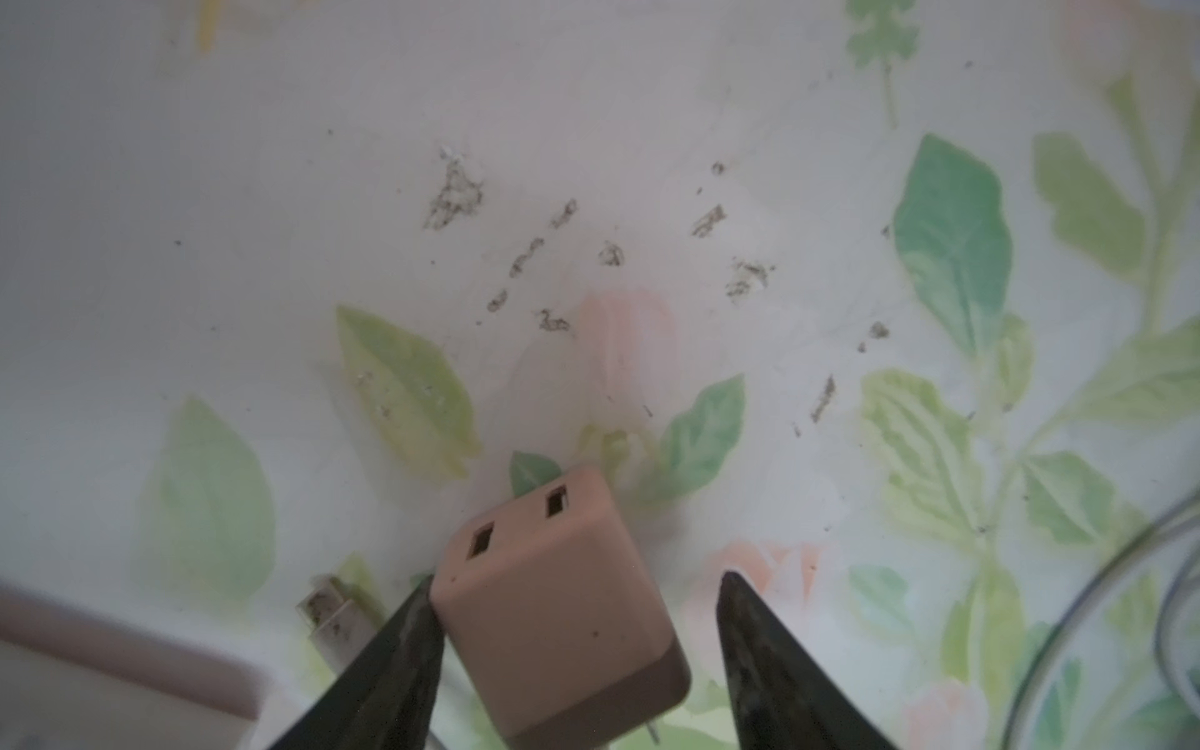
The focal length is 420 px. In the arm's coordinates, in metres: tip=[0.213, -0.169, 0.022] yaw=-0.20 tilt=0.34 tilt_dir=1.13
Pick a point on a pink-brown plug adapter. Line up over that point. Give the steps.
Pink-brown plug adapter: pixel (558, 624)
Going straight down, the gripper lands at: (587, 600)
Gap right in the picture ≈ -0.007 m
Gap up in the picture ≈ 0.004 m
Picture right, in the arm's axes = (cos(yaw), sin(yaw)) = (cos(-0.20), sin(-0.20)) = (0.980, -0.199)
Picture up, in the arm's axes = (-sin(yaw), cos(yaw)) = (0.199, 0.980)
Move = gap right × picture right + gap up × picture up = -0.007 × (0.980, -0.199) + 0.004 × (0.199, 0.980) = (-0.006, 0.005) m
Target = tip + move = (0.213, -0.169) + (-0.006, 0.005) = (0.207, -0.164) m
Length of the move = √((-0.006)² + 0.005²) = 0.008 m
Lined up already (within 0.02 m)? 0.008 < 0.02, so yes
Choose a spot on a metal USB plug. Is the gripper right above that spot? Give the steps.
Metal USB plug: pixel (332, 617)
Going straight down, the gripper lands at: (587, 600)
Gap right in the picture ≈ -0.062 m
Gap up in the picture ≈ -0.007 m
Picture right, in the arm's axes = (cos(yaw), sin(yaw)) = (cos(-0.20), sin(-0.20)) = (0.980, -0.199)
Picture up, in the arm's axes = (-sin(yaw), cos(yaw)) = (0.199, 0.980)
Move = gap right × picture right + gap up × picture up = -0.062 × (0.980, -0.199) + (-0.007) × (0.199, 0.980) = (-0.062, 0.005) m
Target = tip + move = (0.213, -0.169) + (-0.062, 0.005) = (0.151, -0.164) m
Length of the move = √((-0.062)² + 0.005²) = 0.062 m
Lined up (within 0.02 m)? 0.062 ≥ 0.02, so no
